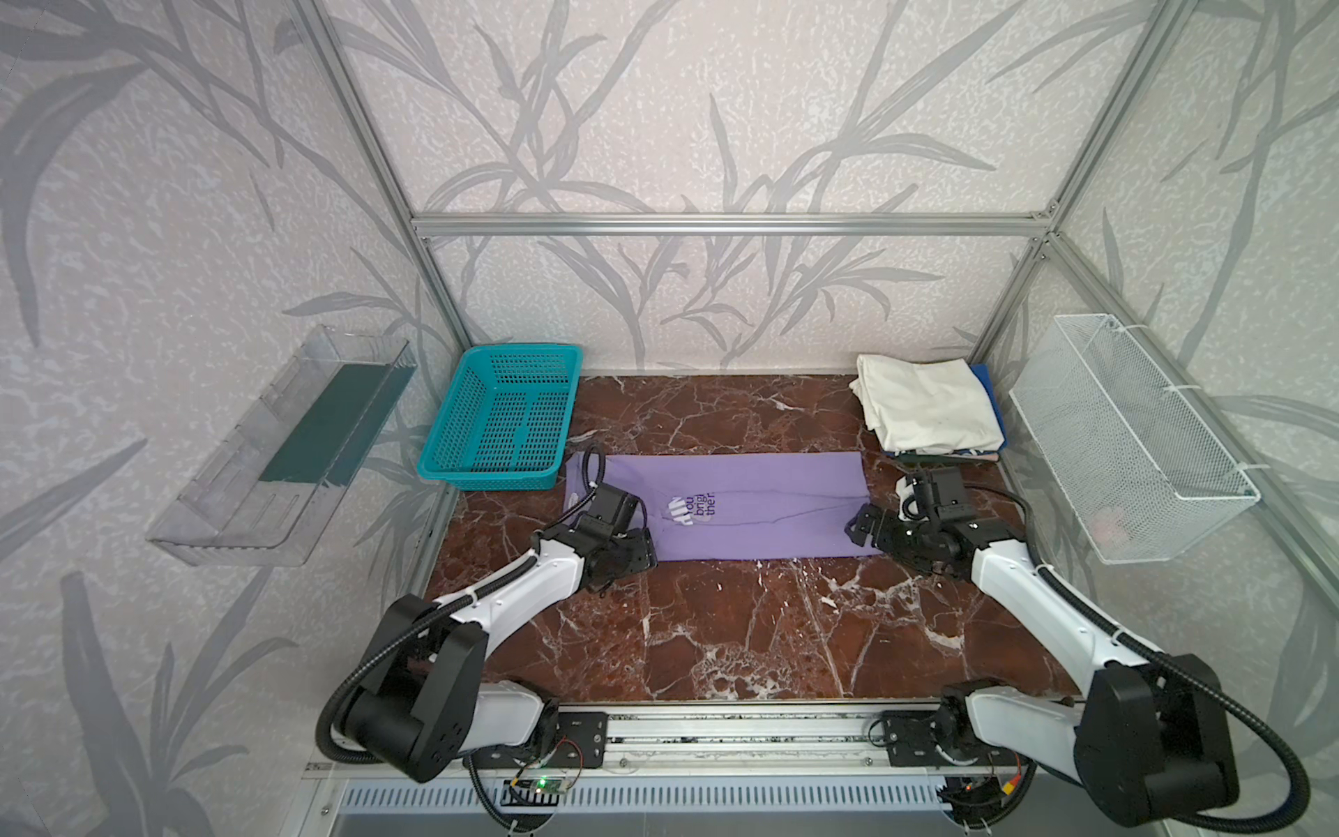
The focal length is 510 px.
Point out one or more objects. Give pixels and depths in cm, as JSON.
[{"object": "teal plastic basket", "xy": [505, 423], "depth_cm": 114.3}, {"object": "folded cream t-shirt", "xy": [939, 406], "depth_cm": 106.1}, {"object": "folded blue t-shirt", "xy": [982, 371], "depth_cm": 120.3}]
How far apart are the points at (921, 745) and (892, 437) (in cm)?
51.3
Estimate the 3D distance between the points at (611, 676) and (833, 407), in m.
0.73
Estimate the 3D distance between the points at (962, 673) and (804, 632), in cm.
25.0
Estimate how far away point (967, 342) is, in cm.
122.6
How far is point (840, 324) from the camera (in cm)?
118.8
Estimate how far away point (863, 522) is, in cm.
79.6
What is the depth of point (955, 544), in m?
0.62
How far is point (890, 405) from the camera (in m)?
1.05
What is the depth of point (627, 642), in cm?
84.6
